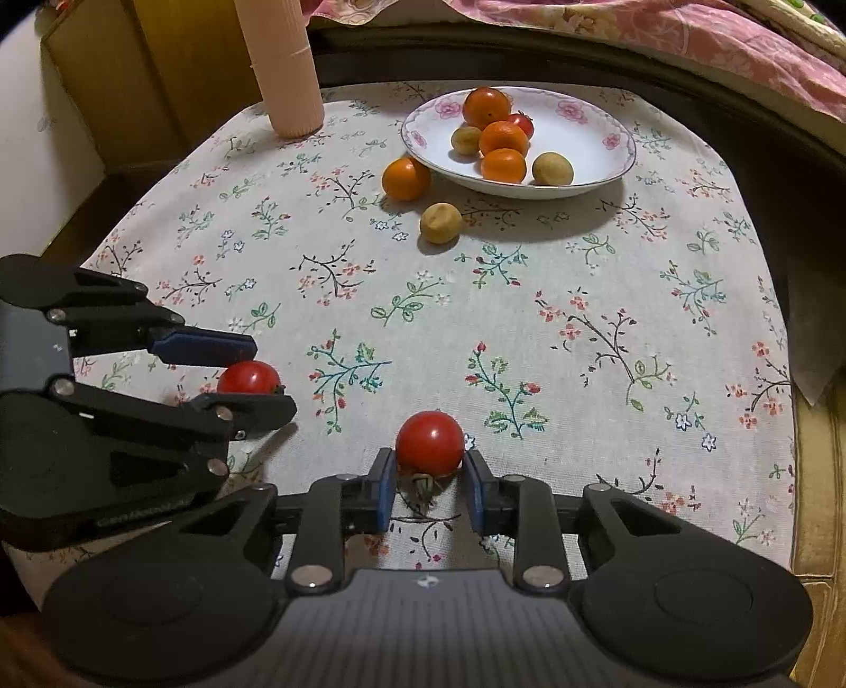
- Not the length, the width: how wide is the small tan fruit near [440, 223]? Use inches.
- 1 inch
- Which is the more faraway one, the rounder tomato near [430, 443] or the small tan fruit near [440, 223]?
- The small tan fruit
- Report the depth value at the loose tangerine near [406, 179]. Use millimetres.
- 246 millimetres
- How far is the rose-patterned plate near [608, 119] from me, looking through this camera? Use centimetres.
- 26 centimetres
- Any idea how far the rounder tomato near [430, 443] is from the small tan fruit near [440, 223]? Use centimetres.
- 14 centimetres
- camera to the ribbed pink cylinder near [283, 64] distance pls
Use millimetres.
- 266 millimetres
